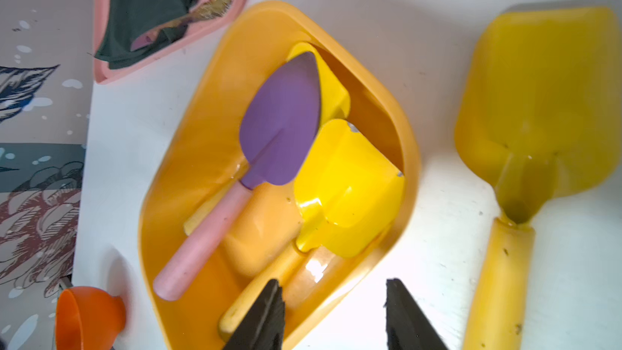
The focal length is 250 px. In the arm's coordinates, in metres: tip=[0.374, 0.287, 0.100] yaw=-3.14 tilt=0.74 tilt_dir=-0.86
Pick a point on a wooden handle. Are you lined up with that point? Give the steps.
Wooden handle: at (494, 330)
Spot straight below the gripper: (398, 237)
Gap right in the picture ≈ 0.053 m
Gap up in the picture ≈ -0.027 m
Picture right, in the arm's axes = (cos(yaw), sin(yaw)) = (cos(-3.14), sin(-3.14)) = (-1.000, -0.002)
Picture up, in the arm's axes = (-sin(yaw), cos(yaw)) = (0.002, -1.000)
Move = gap right × picture right + gap up × picture up = 0.053 × (-1.000, -0.002) + (-0.027) × (0.002, -1.000) = (-0.053, 0.027) m
Goal = tip + move = (0.374, 0.287) + (-0.053, 0.027) = (0.321, 0.314) m
Length of the move = √((-0.053)² + 0.027²) = 0.059 m
Lined up (within 0.02 m)? 0.059 ≥ 0.02, so no
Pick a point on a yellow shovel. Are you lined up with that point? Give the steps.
Yellow shovel: at (349, 182)
Spot straight below the gripper: (398, 237)
Gap right in the picture ≈ -0.018 m
Gap up in the picture ≈ 0.035 m
Picture right, in the arm's axes = (cos(yaw), sin(yaw)) = (cos(-3.14), sin(-3.14)) = (-1.000, -0.002)
Picture up, in the arm's axes = (-sin(yaw), cos(yaw)) = (0.002, -1.000)
Move = gap right × picture right + gap up × picture up = -0.018 × (-1.000, -0.002) + 0.035 × (0.002, -1.000) = (0.018, -0.035) m
Goal = tip + move = (0.374, 0.287) + (0.018, -0.035) = (0.392, 0.252) m
Length of the move = √(0.018² + (-0.035)²) = 0.039 m
Lined up (within 0.02 m)? 0.039 ≥ 0.02, so no
